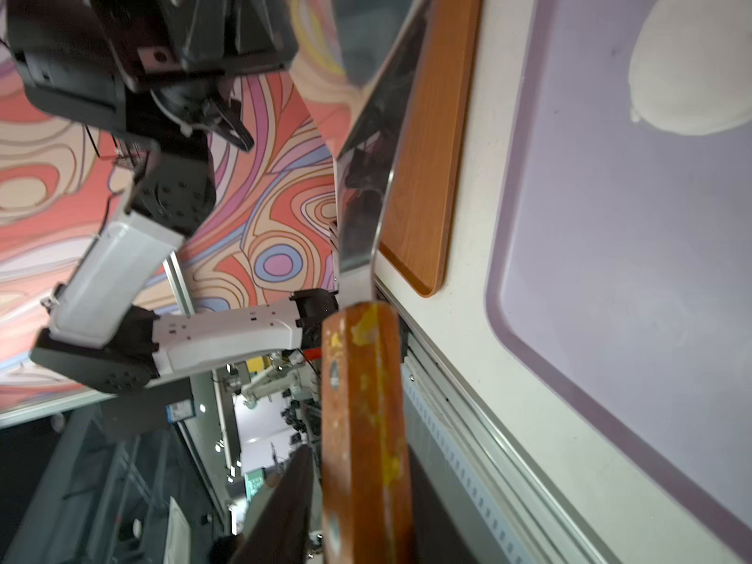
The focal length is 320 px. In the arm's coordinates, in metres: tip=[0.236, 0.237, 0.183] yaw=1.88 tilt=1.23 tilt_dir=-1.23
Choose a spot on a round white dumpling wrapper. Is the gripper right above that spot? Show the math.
Round white dumpling wrapper: at (710, 73)
Where the gripper would land: (718, 338)
Error right in the image ~ -0.043 m
Error up in the image ~ 0.099 m
Image right, in the arm's axes = (cos(yaw), sin(yaw)) = (cos(1.88), sin(1.88)) = (-0.304, 0.953)
Image up, in the arm's axes = (-sin(yaw), cos(yaw)) = (-0.953, -0.304)
Move = error right * image right + error up * image up = -0.043 * (-0.304, 0.953) + 0.099 * (-0.953, -0.304) = (-0.081, -0.071) m
Goal = tip + move = (0.236, 0.237) + (-0.081, -0.071) = (0.155, 0.166) m
Distance to move = sqrt((-0.081)**2 + (-0.071)**2) = 0.108 m
Lined up (within 0.02 m)? 0.108 >= 0.02, so no
